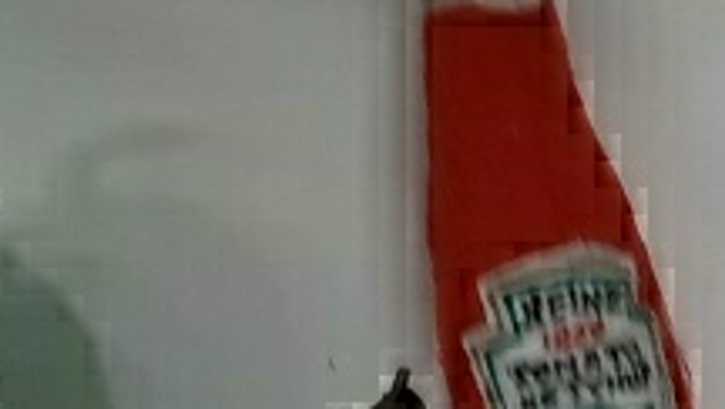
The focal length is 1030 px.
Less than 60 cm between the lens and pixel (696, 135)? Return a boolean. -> True
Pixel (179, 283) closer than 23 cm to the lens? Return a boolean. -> False
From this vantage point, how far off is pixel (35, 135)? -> 33.5 cm
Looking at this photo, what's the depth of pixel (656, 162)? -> 31.6 cm
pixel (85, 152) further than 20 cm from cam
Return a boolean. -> True
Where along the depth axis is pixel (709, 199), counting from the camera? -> 31.3 cm
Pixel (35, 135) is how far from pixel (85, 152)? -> 1.7 cm
